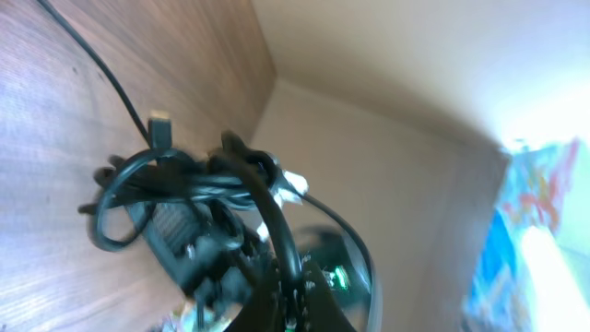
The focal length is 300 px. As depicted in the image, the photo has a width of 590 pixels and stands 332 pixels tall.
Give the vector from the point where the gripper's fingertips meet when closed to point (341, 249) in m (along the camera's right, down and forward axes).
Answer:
(0.041, 0.039, 0.167)

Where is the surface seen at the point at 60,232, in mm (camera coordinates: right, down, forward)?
(-284, 80, 357)

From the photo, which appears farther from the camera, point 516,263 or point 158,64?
point 516,263

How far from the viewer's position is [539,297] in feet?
7.149

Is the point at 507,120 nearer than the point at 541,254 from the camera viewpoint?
Yes

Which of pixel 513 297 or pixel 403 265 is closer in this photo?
pixel 403 265

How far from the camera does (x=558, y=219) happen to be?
219.2 centimetres

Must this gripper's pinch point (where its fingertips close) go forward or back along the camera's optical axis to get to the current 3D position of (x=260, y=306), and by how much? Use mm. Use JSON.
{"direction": "back", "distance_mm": 32}

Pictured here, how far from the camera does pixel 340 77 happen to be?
31.69 inches

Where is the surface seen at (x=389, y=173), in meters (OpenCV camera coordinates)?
(0.292, 0.022, 0.930)

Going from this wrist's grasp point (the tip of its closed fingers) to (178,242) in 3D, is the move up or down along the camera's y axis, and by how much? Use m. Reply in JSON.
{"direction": "down", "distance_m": 0.022}

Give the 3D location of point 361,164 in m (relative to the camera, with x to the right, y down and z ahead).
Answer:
(0.207, -0.007, 0.937)

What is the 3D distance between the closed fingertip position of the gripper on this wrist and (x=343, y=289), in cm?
19.0

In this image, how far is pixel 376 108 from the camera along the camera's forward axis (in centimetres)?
91.7

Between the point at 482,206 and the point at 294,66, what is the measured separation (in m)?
0.702

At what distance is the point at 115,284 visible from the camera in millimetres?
516

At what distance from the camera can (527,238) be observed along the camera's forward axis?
2.212 metres

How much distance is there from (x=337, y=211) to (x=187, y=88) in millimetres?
601

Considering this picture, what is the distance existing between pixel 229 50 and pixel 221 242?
1.543ft

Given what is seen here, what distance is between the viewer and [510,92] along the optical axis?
0.604 metres

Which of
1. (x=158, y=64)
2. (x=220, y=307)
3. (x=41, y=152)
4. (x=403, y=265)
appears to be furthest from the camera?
(x=403, y=265)

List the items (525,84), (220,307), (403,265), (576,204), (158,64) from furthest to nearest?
(576,204) → (403,265) → (525,84) → (158,64) → (220,307)

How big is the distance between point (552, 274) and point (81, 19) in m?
2.973

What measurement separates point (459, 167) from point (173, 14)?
87.1 centimetres

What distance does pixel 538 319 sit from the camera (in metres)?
2.178

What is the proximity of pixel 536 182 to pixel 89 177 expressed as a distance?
2.779m

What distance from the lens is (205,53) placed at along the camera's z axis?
511mm
